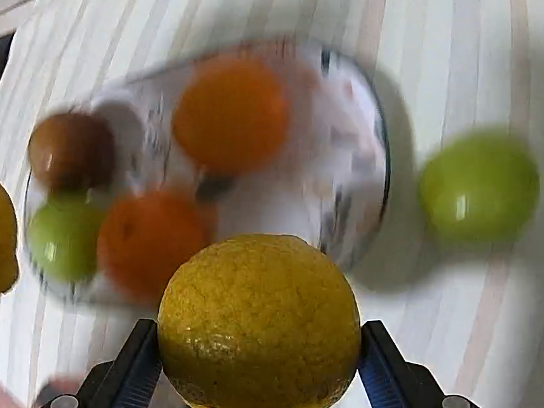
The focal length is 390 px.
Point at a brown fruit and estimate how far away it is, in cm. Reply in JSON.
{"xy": [72, 149], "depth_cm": 22.6}
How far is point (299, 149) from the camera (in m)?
0.216
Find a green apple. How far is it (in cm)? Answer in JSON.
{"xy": [482, 183], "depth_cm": 13.9}
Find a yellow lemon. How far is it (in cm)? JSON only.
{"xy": [259, 321], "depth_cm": 9.2}
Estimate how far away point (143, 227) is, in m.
0.194
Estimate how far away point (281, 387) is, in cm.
9.1
